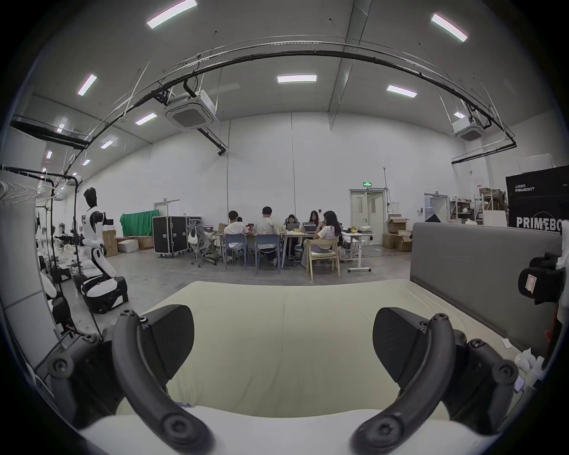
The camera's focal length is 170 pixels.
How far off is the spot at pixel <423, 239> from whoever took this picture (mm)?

1062 mm

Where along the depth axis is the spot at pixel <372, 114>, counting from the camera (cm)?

557.4 cm

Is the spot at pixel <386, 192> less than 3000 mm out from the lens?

No

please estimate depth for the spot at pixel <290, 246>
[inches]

173.7 in

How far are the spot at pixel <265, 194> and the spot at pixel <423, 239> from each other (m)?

5.645 m

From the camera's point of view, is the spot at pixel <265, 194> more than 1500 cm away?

No

